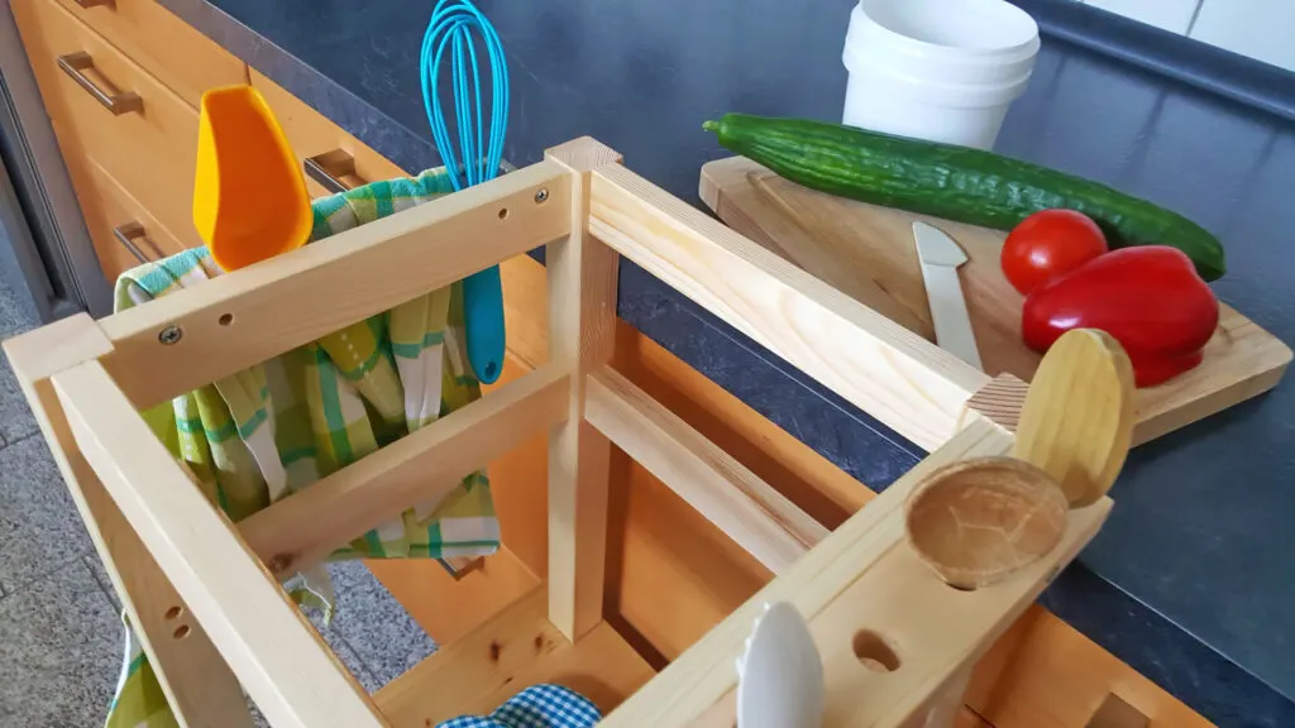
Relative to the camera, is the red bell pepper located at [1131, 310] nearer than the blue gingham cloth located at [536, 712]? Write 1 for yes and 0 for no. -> 1
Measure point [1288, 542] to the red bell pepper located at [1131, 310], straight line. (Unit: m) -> approximately 0.144 m
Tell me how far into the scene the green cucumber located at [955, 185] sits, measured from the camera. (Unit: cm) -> approximately 80.6 cm
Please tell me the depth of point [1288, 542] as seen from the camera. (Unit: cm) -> approximately 64.7 cm
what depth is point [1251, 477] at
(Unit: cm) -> approximately 68.0 cm
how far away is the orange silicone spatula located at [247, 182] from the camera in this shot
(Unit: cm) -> approximately 67.2 cm
